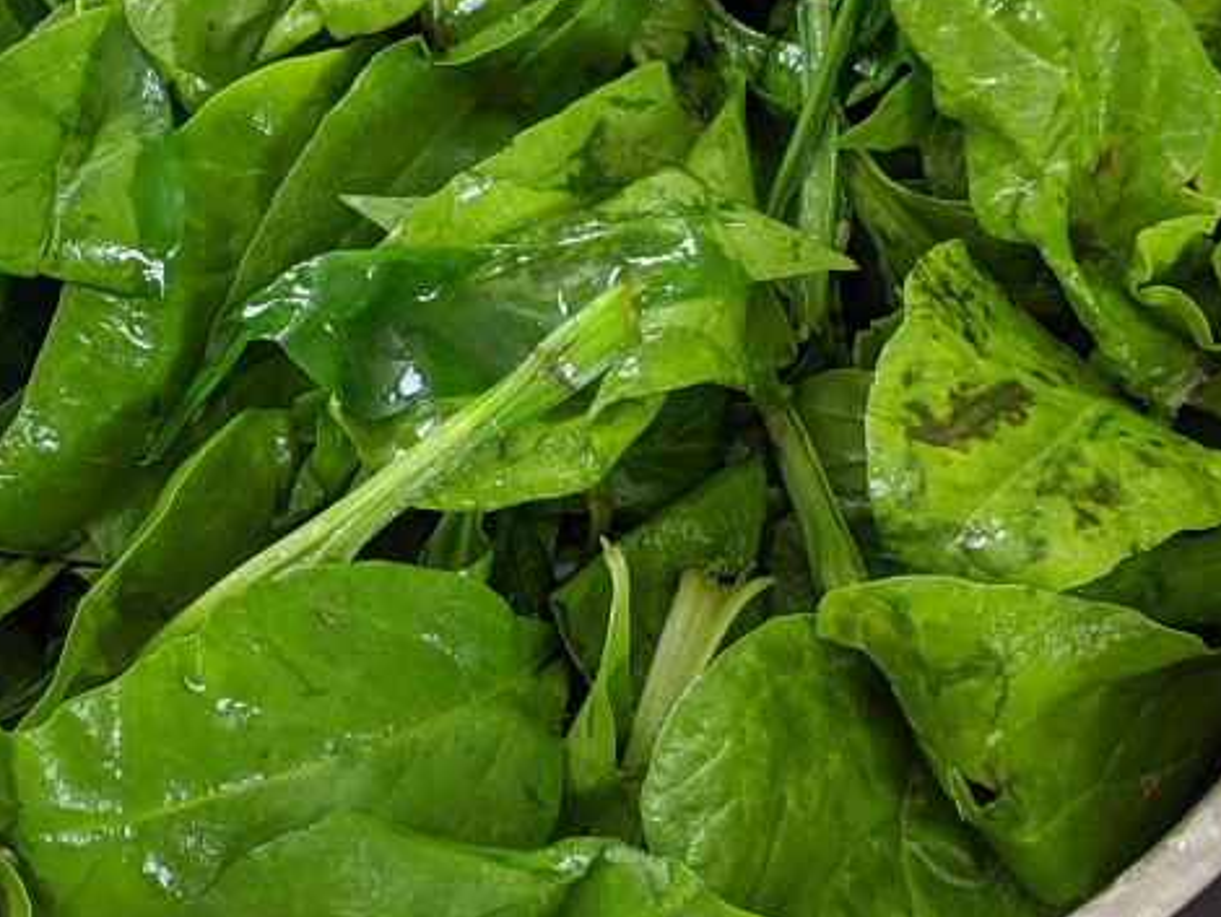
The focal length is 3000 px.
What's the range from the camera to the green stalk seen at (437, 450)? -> Roughly 401 millimeters
